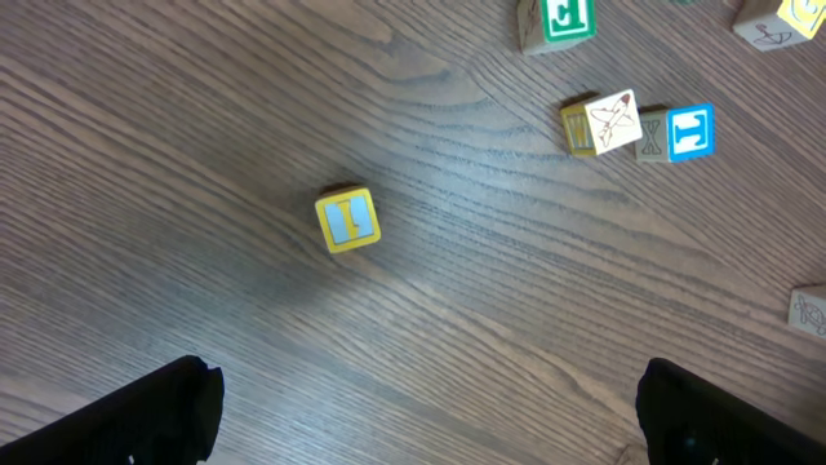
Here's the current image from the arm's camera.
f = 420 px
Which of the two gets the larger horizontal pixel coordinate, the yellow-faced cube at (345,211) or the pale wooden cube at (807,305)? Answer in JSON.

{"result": "the pale wooden cube"}

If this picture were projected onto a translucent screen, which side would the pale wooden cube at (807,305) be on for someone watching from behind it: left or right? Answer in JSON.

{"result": "left"}

